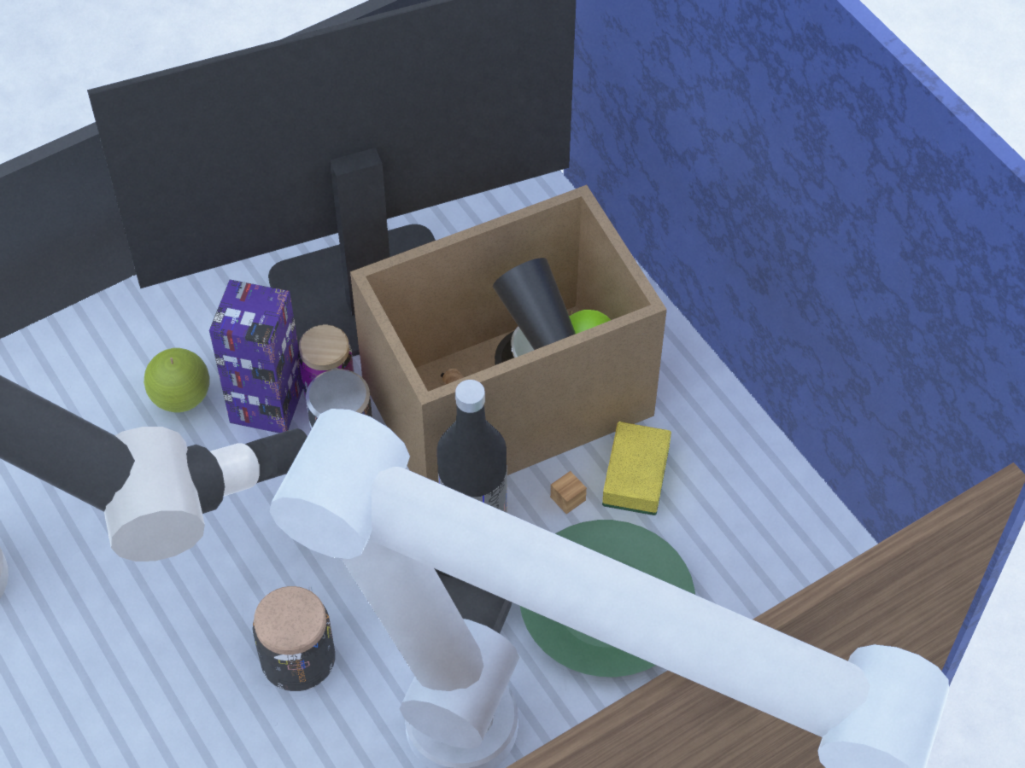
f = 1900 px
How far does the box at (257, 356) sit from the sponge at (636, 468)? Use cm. 46
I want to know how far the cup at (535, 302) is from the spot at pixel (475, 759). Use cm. 52
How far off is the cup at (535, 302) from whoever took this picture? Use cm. 217
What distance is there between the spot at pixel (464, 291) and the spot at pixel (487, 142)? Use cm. 18
